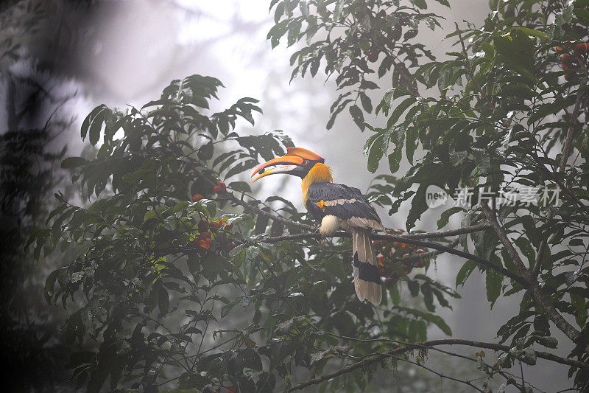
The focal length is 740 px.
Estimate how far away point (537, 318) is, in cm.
321.6
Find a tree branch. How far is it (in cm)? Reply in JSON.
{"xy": [414, 242], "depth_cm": 324.2}
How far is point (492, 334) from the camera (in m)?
3.638
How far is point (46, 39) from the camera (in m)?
4.693
